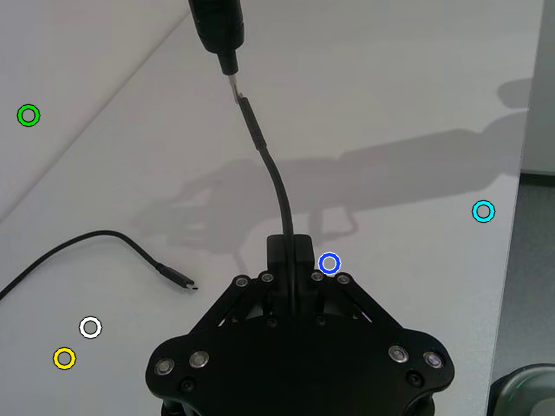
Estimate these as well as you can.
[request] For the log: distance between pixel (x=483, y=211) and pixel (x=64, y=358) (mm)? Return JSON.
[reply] {"result_mm": 333}
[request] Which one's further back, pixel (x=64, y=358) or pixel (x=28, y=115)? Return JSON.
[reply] {"result": "pixel (x=28, y=115)"}
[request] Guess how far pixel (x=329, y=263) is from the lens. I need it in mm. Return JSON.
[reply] {"result_mm": 251}
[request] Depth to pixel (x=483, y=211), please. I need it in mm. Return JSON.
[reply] {"result_mm": 251}
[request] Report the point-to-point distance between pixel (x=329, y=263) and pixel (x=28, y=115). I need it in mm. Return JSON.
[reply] {"result_mm": 428}
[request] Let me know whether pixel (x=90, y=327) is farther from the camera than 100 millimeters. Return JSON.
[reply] {"result": true}
